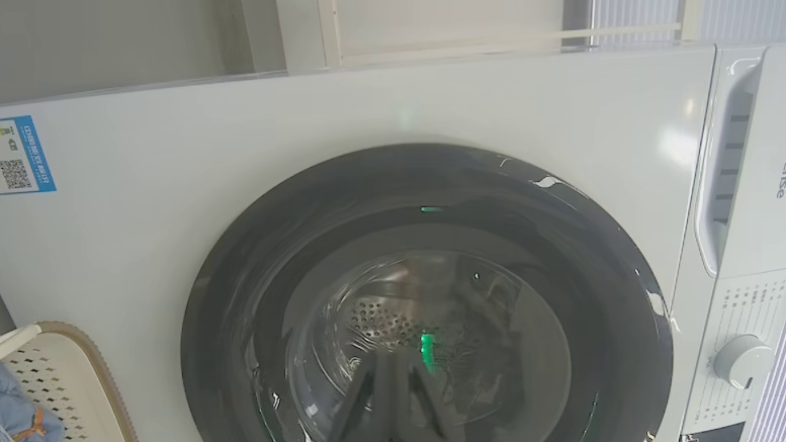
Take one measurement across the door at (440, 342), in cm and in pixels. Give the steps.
Physical size ≈ 44.2 cm
Opposite edges: (184, 314), (670, 368)
Size in the image = √((670 - 184)² + (368 - 314)²) = 489 px
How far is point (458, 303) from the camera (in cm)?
50.6
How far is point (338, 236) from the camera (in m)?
0.43
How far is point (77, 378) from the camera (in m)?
0.49
